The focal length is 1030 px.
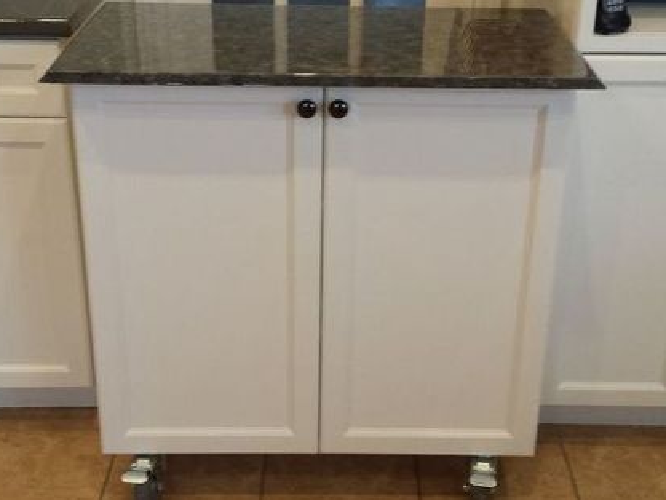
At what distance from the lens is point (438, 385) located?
1.82 metres

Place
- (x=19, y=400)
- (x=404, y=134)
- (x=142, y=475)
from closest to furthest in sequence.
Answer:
(x=404, y=134)
(x=142, y=475)
(x=19, y=400)

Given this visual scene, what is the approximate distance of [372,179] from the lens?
64.1 inches

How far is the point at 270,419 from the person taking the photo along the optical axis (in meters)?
1.86

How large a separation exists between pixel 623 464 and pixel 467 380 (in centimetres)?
49

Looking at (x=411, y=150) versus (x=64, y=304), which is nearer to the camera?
(x=411, y=150)

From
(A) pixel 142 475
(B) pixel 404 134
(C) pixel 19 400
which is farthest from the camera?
(C) pixel 19 400

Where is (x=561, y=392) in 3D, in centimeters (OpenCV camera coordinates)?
(46, 29, 209)

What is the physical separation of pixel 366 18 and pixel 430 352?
0.62 m

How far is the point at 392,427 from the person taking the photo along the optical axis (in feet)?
6.13

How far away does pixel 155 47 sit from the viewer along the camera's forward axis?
64.6 inches

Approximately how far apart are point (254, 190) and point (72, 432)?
827 millimetres

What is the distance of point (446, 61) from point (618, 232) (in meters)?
0.55

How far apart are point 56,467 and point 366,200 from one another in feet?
2.93

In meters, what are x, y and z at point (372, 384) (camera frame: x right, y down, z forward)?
(0.07, 0.24, 1.82)

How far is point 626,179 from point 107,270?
935mm

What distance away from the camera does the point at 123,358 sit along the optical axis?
1.78 metres

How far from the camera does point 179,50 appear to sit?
163cm

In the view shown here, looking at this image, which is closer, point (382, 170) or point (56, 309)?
point (382, 170)

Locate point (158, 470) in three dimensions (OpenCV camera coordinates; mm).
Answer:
(-328, 415, 1944)

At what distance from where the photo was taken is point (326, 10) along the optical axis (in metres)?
1.93

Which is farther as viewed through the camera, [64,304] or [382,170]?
[64,304]

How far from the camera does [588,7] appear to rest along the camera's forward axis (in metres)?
1.75
